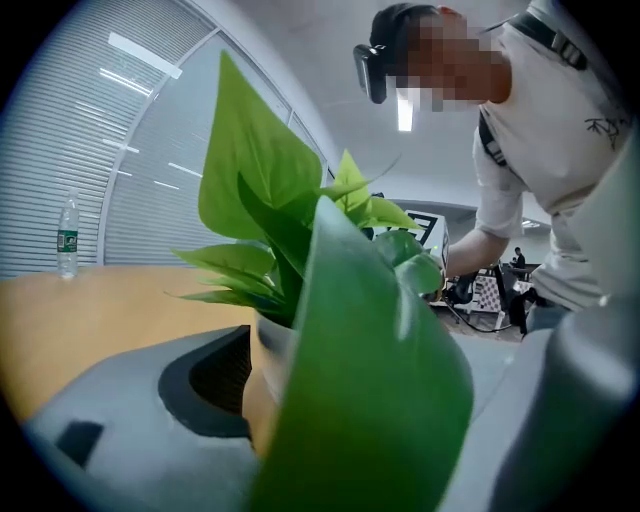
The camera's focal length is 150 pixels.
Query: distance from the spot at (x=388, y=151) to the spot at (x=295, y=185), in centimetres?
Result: approx. 332.3 centimetres
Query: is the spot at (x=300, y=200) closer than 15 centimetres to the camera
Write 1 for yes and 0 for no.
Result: 1
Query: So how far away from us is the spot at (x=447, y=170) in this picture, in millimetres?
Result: approx. 2162 millimetres
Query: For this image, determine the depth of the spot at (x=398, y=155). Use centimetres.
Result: approx. 242.0 centimetres
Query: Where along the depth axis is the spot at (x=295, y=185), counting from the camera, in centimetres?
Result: approx. 11.2 centimetres
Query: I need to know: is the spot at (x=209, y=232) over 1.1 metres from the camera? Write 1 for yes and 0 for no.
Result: 0
